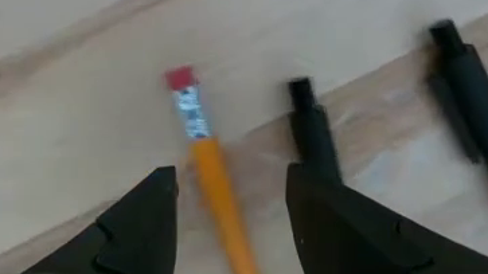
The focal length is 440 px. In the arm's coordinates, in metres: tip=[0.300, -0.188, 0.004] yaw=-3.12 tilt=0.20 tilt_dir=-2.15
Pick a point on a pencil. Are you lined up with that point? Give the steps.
Pencil: at (214, 179)
Where the gripper would land: (218, 159)
Offset right in the image ≈ -0.001 m
Offset up in the image ≈ -0.005 m
Image right, in the arm's axes = (cos(yaw), sin(yaw)) = (cos(-3.12), sin(-3.12)) = (-1.000, -0.022)
Image up, in the arm's axes = (-sin(yaw), cos(yaw)) = (0.022, -1.000)
Move = offset right × image right + offset up × image up = -0.001 × (-1.000, -0.022) + (-0.005) × (0.022, -1.000) = (0.001, 0.005) m
Target = tip + move = (0.300, -0.188) + (0.001, 0.005) = (0.301, -0.183) m
Length of the move = √(0.001² + 0.005²) = 0.005 m
Lined up (within 0.02 m)? 0.005 < 0.02, so yes
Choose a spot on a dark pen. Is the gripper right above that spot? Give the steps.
Dark pen: at (461, 85)
Where the gripper would land: (218, 159)
Offset right in the image ≈ 0.071 m
Offset up in the image ≈ 0.020 m
Image right, in the arm's axes = (cos(yaw), sin(yaw)) = (cos(-3.12), sin(-3.12)) = (-1.000, -0.022)
Image up, in the arm's axes = (-sin(yaw), cos(yaw)) = (0.022, -1.000)
Move = offset right × image right + offset up × image up = 0.071 × (-1.000, -0.022) + 0.020 × (0.022, -1.000) = (-0.071, -0.022) m
Target = tip + move = (0.300, -0.188) + (-0.071, -0.022) = (0.229, -0.210) m
Length of the move = √((-0.071)² + (-0.022)²) = 0.074 m
Lined up (within 0.02 m)? 0.074 ≥ 0.02, so no
